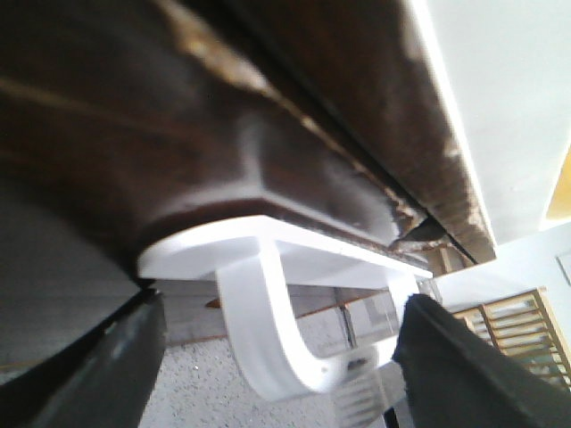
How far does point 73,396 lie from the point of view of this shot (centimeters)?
Roughly 6.7 cm from the viewpoint.
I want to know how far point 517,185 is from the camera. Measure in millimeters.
Around 150 mm.
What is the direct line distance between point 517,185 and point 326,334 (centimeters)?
Estimated: 45.1 cm.
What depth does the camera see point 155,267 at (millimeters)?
About 89 mm.
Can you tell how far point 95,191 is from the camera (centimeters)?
6.2 cm.
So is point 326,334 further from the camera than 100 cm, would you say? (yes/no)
no
